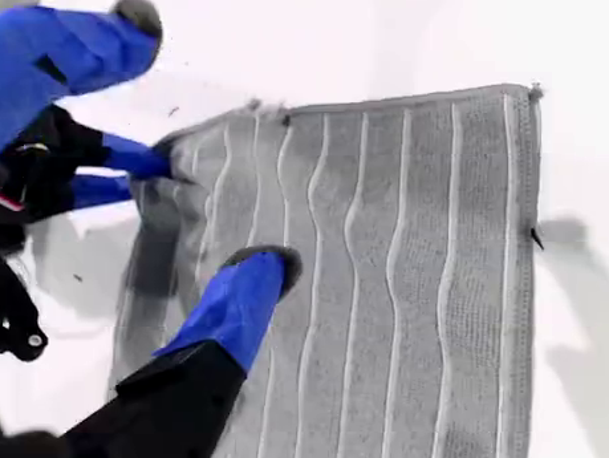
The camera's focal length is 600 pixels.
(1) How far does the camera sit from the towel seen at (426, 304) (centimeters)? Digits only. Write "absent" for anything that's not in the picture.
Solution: 25.4
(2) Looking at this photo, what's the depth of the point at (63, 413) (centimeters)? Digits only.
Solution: 47.8
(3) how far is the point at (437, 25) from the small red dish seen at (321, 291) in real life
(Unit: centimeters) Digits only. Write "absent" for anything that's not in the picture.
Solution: absent
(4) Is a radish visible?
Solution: No.
